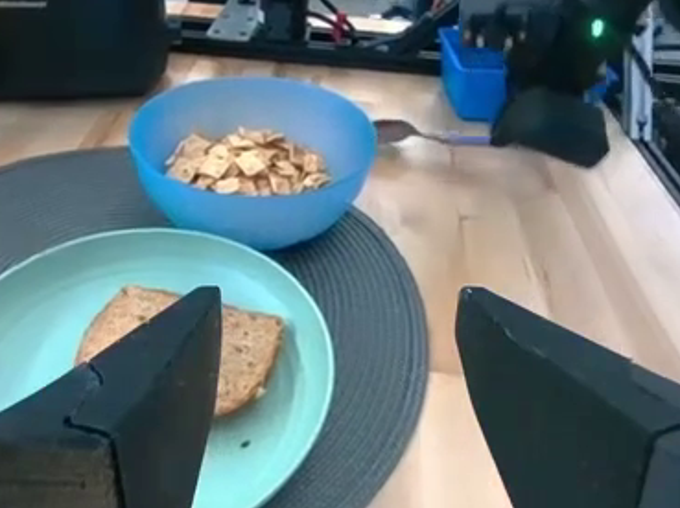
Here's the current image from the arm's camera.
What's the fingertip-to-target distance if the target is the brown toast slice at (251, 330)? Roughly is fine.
22 cm
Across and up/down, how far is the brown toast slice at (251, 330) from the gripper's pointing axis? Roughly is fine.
left by 3 cm, then down by 12 cm
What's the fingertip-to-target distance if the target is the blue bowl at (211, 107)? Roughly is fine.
41 cm
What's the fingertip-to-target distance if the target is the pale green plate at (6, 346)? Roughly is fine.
27 cm
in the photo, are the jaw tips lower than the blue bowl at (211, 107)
yes
